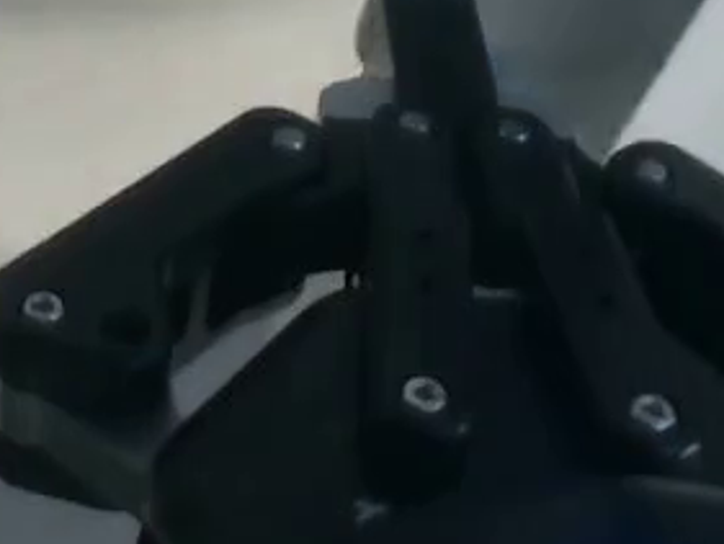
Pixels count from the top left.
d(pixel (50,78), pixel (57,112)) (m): 0.019
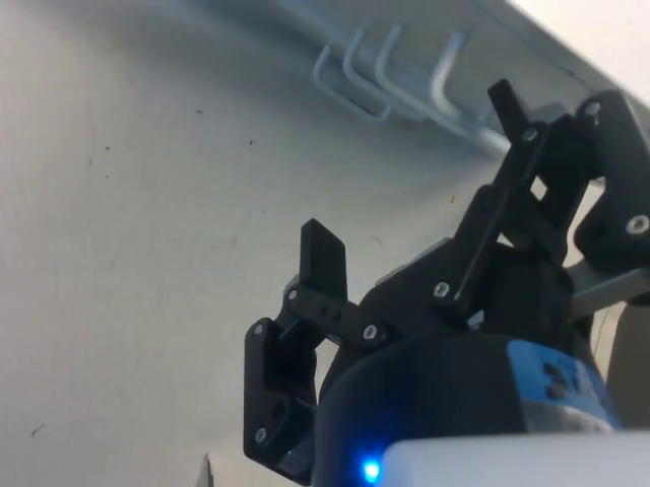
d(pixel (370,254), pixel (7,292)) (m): 0.306
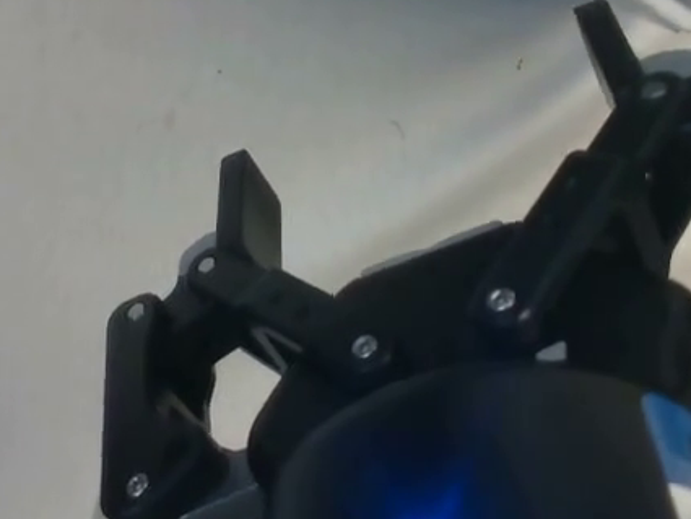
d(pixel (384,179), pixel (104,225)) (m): 0.162
